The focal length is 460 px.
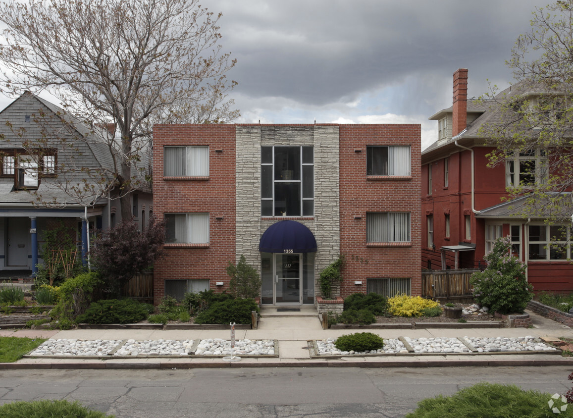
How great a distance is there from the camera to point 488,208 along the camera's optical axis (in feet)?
71.5

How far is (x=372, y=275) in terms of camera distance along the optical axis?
18.8 metres

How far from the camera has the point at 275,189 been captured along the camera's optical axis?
1903 centimetres

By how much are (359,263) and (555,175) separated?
10826mm

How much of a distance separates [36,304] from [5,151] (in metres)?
8.75

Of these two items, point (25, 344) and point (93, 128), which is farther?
point (93, 128)

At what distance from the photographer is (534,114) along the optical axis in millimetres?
16016

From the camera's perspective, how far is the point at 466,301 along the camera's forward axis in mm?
19438

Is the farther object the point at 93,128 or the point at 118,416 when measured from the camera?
the point at 93,128

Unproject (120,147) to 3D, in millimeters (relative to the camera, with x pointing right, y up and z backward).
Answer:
(-7635, 2806, -21047)

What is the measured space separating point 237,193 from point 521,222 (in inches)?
495

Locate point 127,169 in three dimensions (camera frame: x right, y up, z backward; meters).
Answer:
(-7.53, 1.86, -21.66)

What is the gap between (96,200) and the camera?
70.4ft

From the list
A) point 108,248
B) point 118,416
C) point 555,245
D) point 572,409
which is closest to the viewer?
point 572,409

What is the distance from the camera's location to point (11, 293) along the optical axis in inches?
690

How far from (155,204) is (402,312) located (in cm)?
1067

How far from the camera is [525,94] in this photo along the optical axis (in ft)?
67.5

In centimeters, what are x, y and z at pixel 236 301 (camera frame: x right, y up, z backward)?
(-179, -333, -1656)

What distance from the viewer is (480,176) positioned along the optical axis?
22156 millimetres

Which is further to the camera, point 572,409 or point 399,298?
point 399,298

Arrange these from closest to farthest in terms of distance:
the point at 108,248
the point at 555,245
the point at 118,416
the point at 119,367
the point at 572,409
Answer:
the point at 572,409
the point at 118,416
the point at 119,367
the point at 108,248
the point at 555,245

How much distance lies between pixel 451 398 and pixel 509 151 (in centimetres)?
1452

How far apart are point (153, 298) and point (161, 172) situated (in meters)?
5.24
